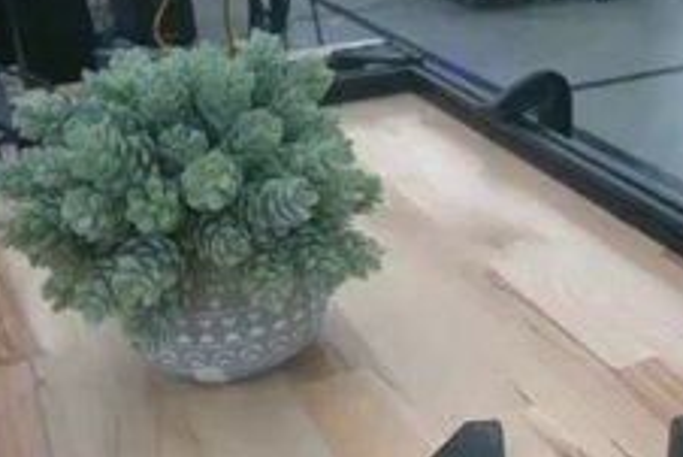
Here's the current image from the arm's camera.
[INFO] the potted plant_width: 127 mm
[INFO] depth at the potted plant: 354 mm
